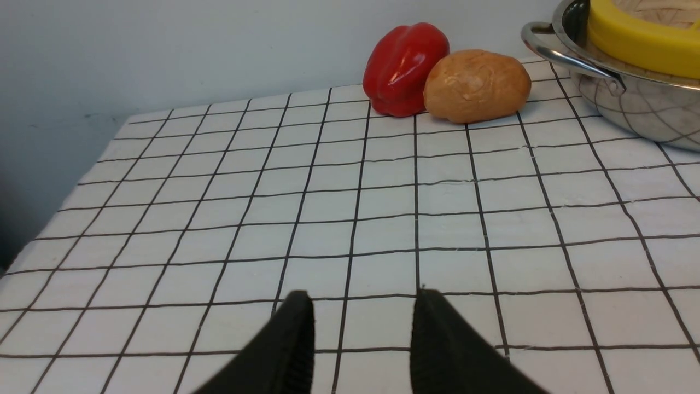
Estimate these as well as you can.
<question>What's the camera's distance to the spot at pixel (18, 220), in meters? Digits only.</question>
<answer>0.733</answer>
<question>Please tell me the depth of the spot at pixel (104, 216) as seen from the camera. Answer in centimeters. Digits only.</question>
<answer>44.5</answer>
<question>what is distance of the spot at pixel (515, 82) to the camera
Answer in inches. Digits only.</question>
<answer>16.9</answer>
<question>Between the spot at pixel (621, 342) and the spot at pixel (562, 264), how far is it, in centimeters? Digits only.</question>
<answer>6.2</answer>
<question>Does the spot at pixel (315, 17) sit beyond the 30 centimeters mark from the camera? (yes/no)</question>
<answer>yes</answer>
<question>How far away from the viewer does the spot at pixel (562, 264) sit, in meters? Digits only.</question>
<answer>0.317</answer>
